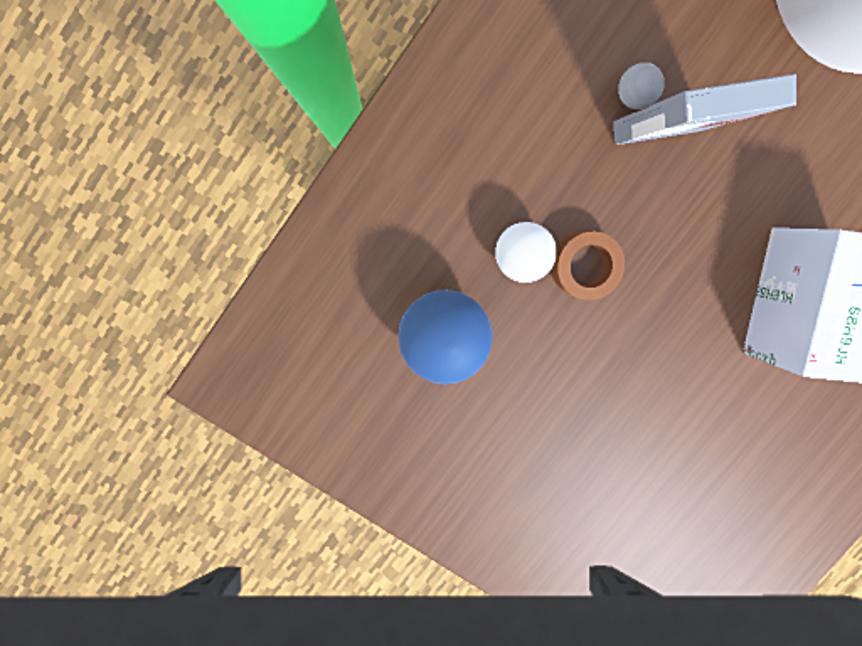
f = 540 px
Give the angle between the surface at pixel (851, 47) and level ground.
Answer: 79 degrees
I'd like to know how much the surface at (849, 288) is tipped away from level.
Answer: 0 degrees
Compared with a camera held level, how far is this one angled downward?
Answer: 78 degrees
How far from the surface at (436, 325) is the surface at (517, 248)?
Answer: 3 inches
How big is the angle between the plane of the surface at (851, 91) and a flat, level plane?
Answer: 0 degrees
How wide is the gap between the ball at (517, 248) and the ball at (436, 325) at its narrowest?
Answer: 1 inch
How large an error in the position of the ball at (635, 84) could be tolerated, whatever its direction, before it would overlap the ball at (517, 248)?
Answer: 4 inches
